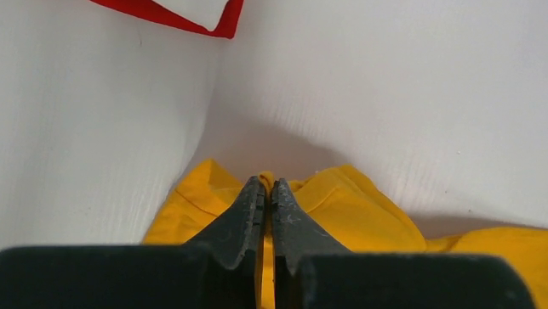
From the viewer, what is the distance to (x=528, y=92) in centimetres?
30.6

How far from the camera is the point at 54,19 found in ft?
0.840

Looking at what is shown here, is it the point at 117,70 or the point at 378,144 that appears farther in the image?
the point at 378,144

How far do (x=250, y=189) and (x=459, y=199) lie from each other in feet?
0.839

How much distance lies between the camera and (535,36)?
29.8 cm

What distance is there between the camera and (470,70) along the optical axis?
29.7 cm

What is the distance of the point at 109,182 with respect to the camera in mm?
281

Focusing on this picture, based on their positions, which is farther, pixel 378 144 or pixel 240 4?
pixel 378 144

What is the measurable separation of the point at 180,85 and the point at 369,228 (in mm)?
181

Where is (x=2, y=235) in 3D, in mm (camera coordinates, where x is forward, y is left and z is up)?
(280, 209, -63)

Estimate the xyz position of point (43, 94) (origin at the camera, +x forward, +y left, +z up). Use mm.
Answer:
(265, 170, 44)

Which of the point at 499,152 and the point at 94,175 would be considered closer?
the point at 94,175

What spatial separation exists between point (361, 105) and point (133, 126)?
0.178 meters

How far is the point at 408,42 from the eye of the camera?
0.941 ft

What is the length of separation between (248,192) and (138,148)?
0.601 feet

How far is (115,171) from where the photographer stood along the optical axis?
0.920 feet

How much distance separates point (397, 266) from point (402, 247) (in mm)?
278

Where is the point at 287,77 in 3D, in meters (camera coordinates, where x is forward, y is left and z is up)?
(0.282, -0.010, 0.060)

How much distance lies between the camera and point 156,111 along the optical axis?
0.276 metres

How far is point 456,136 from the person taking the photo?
12.05 inches

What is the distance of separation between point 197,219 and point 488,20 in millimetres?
283
